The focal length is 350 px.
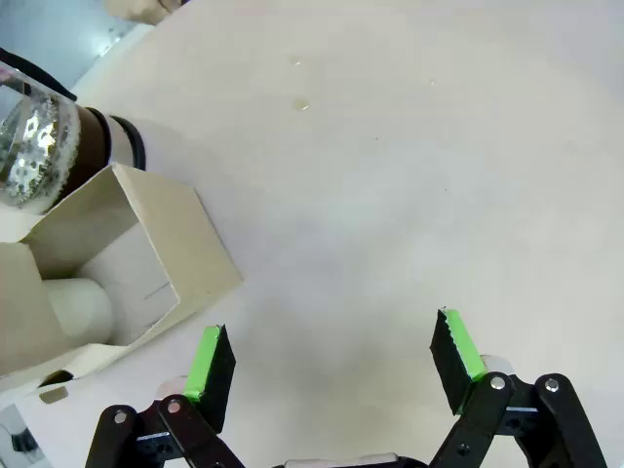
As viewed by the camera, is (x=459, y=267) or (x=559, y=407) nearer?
(x=559, y=407)

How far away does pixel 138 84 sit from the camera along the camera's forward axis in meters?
0.272

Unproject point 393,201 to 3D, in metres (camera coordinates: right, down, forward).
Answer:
(0.056, -0.026, 0.236)

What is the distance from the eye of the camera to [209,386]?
0.337 ft

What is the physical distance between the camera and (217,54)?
262 mm

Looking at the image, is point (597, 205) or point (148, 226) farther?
point (597, 205)

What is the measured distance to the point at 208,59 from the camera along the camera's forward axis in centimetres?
26.3

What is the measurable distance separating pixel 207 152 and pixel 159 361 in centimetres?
16.9

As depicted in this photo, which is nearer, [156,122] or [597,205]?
[597,205]

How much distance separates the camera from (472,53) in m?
0.232

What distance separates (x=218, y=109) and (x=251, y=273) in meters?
0.130

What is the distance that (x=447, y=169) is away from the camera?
0.759ft

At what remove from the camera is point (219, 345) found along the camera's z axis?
4.84 inches

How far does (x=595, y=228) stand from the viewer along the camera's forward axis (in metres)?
0.212

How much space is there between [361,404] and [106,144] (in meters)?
0.265

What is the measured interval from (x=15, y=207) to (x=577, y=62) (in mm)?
458

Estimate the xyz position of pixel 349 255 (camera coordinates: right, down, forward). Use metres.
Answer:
(0.026, 0.011, 0.238)
